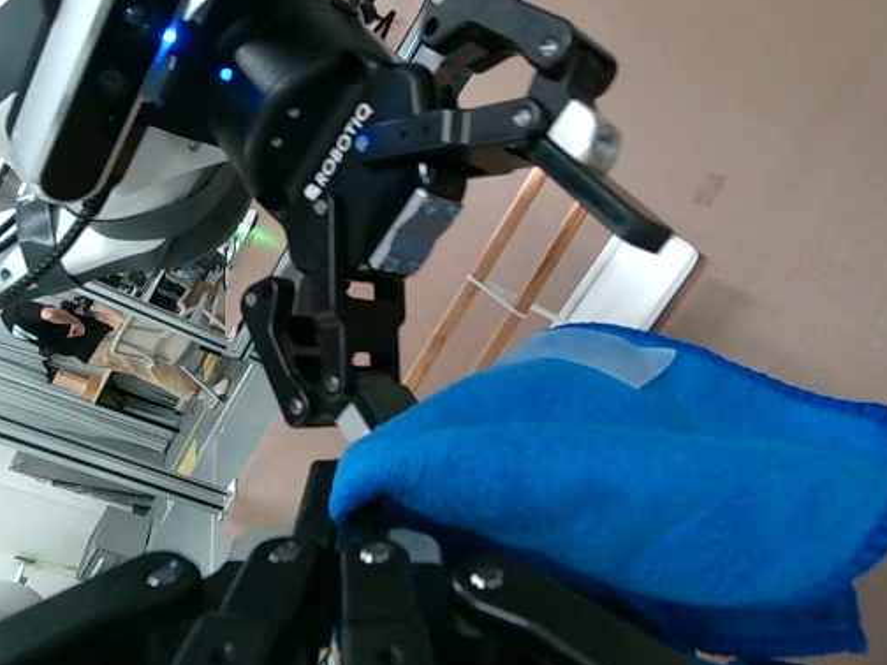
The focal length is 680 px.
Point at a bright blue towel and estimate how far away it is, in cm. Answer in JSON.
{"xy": [690, 486], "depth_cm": 13.2}
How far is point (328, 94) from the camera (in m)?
0.226
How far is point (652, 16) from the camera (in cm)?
78.3
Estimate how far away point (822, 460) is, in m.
0.134
